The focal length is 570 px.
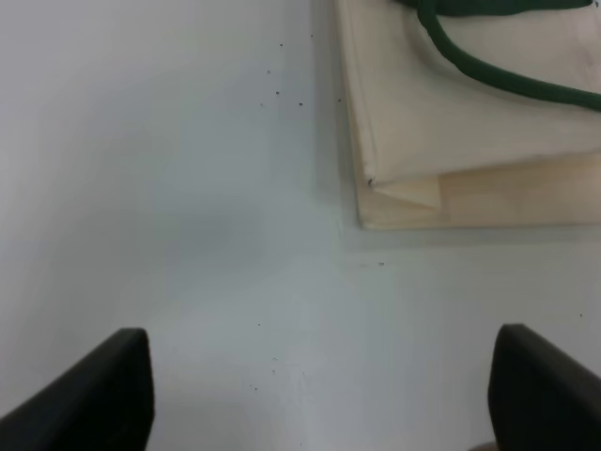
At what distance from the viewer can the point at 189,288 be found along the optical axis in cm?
40.2

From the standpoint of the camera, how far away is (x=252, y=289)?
40.1cm

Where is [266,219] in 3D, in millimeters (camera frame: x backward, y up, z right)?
(-431, 7, -30)

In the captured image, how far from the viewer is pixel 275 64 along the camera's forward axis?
0.512m

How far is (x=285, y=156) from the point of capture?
0.460m

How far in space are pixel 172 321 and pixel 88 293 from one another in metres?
0.064

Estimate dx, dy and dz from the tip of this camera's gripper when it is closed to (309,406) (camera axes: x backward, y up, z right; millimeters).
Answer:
(-236, -81, -1)

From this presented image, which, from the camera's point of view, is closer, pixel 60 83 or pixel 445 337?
pixel 445 337

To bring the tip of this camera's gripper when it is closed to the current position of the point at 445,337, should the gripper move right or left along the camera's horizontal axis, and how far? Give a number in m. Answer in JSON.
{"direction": "right", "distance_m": 0.090}

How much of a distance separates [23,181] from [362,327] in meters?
0.284

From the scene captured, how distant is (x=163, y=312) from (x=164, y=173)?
11.8 centimetres

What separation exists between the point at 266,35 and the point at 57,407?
488 millimetres

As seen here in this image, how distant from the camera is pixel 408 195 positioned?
420mm

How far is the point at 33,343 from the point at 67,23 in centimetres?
31.2

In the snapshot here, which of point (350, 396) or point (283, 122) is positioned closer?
point (350, 396)

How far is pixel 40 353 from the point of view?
0.377 meters

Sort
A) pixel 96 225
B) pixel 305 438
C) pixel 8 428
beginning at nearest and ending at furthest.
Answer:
pixel 8 428, pixel 305 438, pixel 96 225

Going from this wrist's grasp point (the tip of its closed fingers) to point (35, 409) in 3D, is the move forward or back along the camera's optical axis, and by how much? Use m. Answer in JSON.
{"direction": "back", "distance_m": 0.035}

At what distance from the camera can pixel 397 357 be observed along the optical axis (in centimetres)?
37.6

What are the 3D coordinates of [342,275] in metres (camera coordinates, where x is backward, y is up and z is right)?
(-0.407, -0.033, 0.026)

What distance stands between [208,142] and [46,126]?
0.441ft

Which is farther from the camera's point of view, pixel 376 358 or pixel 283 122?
pixel 283 122

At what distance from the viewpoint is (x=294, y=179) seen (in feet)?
1.473

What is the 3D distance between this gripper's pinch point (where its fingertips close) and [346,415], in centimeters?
25.0

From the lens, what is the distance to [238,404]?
0.360 metres

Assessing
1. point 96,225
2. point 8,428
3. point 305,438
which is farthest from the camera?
point 96,225

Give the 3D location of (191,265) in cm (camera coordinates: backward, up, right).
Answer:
(-41.1, -2.6, -8.3)
